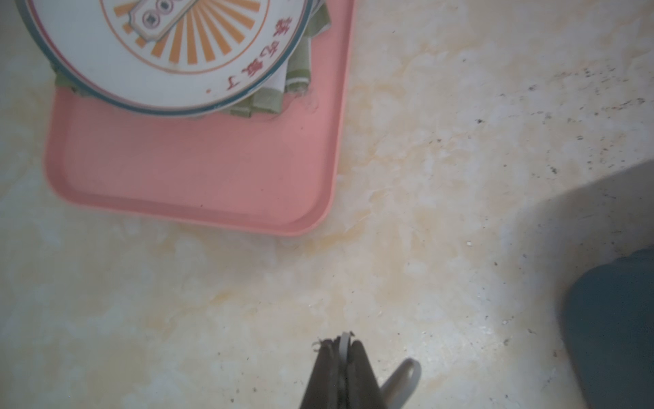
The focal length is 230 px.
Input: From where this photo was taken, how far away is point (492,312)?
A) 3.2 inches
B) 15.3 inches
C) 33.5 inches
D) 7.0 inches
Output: D
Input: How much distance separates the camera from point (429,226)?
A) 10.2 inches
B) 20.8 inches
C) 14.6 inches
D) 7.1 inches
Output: D
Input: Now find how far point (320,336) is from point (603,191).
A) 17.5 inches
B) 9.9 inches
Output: B
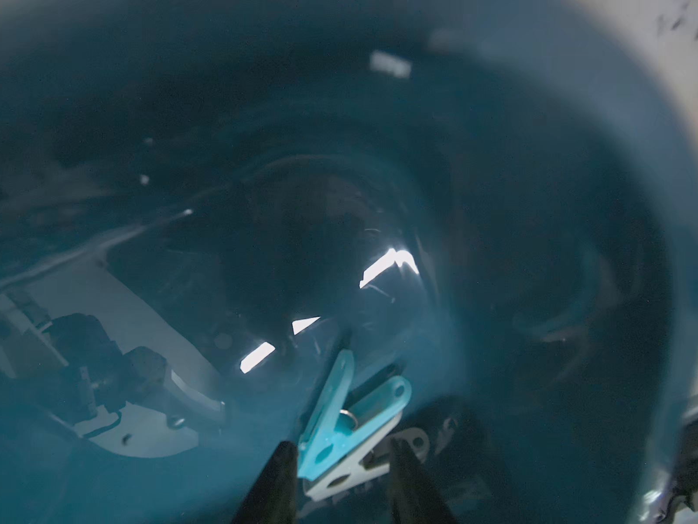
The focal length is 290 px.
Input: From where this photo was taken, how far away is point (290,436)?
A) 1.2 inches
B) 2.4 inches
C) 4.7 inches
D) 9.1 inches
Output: C
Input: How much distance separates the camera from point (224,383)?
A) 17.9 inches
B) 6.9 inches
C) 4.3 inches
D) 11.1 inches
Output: C
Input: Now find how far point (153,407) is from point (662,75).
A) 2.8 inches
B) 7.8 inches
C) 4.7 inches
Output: B
